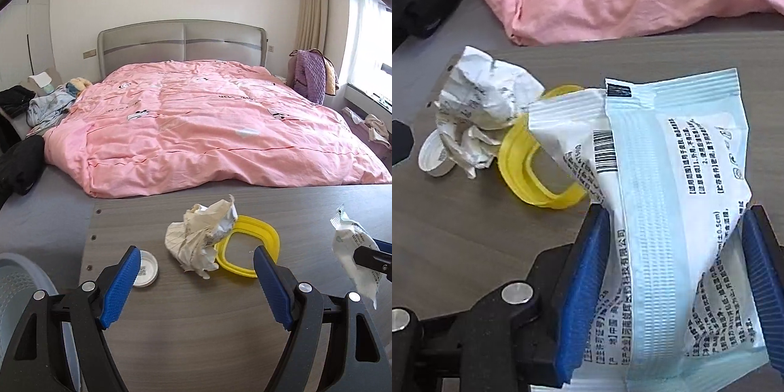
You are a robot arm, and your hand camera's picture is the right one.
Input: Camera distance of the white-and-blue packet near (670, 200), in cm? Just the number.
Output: 11.1
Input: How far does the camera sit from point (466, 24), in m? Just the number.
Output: 0.714
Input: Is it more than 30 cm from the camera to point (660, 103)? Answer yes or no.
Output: no
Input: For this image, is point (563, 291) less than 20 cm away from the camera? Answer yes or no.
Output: yes
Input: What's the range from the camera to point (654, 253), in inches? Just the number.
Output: 4.2
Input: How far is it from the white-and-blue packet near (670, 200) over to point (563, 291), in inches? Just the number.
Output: 1.6
